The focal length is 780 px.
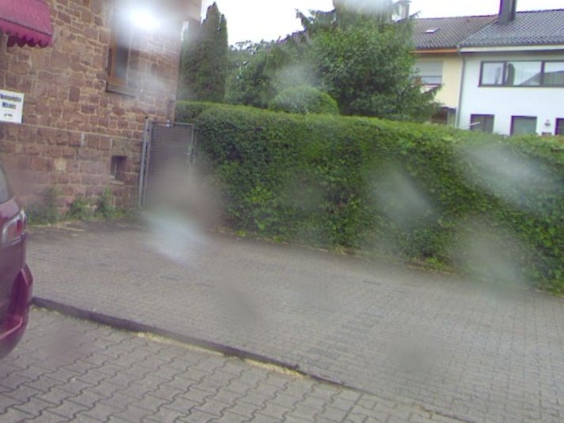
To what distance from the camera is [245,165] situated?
13.2 m

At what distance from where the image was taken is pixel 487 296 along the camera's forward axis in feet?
35.2

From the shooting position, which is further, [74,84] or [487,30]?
[487,30]

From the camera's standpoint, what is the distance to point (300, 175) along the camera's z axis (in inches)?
511

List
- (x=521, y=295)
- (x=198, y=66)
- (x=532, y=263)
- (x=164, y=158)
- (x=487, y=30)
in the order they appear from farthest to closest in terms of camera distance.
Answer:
(x=487, y=30) → (x=198, y=66) → (x=164, y=158) → (x=532, y=263) → (x=521, y=295)

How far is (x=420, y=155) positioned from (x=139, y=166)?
4765 mm

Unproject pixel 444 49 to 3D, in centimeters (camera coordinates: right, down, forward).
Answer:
(822, -817, 4306)

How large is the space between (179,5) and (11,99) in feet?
17.0

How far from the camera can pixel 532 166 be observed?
12.3 m

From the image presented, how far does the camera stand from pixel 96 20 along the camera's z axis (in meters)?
12.1

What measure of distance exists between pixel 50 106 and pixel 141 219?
3033 mm

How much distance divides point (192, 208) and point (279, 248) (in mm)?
1998

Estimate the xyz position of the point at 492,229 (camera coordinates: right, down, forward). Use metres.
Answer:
(2.95, 0.22, 12.31)

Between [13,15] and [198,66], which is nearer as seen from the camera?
[13,15]

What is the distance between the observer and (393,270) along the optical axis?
39.2ft

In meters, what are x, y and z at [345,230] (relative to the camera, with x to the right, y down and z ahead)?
(0.93, 0.28, 12.84)

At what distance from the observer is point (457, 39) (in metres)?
44.1

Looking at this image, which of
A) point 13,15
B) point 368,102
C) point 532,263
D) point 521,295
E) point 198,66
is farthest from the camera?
point 198,66

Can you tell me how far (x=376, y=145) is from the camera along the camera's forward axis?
12.7 metres

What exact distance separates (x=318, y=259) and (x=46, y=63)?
481 centimetres

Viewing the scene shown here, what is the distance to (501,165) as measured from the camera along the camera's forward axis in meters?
12.3

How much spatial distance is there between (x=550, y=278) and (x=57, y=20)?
7.86 meters
